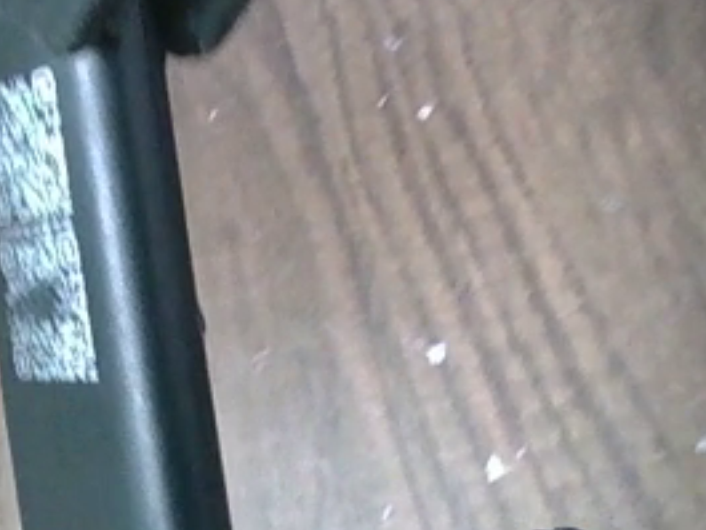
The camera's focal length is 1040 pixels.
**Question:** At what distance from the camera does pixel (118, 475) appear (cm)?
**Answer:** around 12.9 centimeters

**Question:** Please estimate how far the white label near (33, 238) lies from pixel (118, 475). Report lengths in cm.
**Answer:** around 3.3 centimeters

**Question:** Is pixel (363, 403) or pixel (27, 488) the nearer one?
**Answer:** pixel (27, 488)

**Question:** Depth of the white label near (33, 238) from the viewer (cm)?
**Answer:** around 13.5 centimeters

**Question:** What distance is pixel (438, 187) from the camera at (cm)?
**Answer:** around 29.0 centimeters

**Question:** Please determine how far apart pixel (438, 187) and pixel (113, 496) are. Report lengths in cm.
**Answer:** around 17.6 centimeters

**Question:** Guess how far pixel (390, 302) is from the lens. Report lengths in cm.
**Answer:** around 28.7 centimeters

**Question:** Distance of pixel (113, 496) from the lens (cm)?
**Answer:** around 13.0 centimeters

